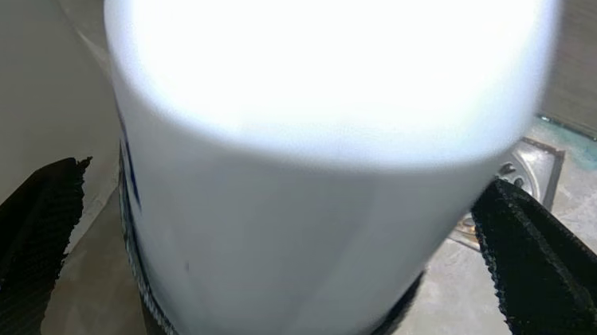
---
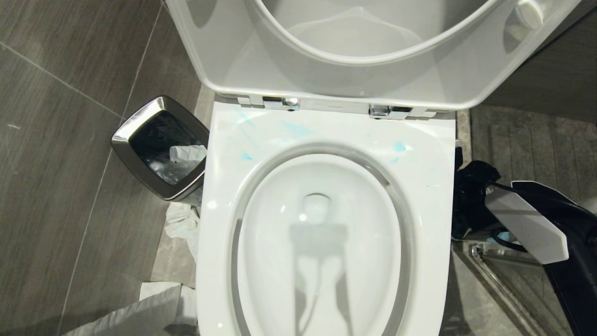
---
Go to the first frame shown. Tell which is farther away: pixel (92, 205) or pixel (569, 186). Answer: pixel (569, 186)
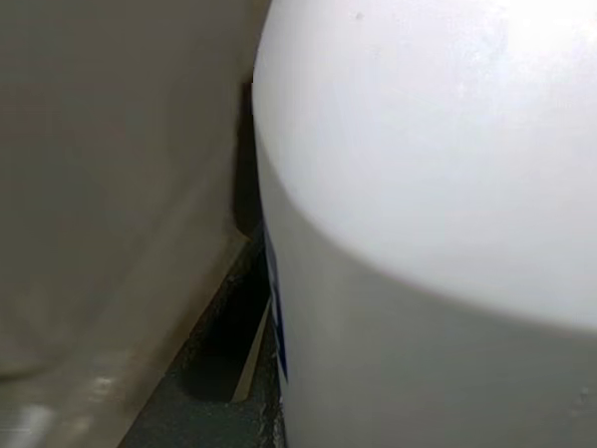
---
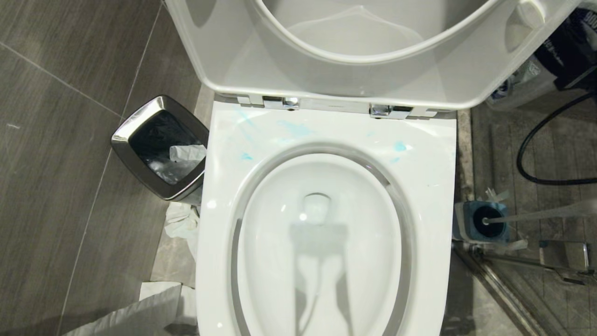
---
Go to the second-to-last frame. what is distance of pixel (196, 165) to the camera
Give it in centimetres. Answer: 27.7
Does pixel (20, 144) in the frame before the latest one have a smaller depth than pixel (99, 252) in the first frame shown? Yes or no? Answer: yes
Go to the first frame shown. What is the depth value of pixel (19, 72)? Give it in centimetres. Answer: 21.4
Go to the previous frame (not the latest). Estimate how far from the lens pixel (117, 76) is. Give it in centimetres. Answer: 20.4
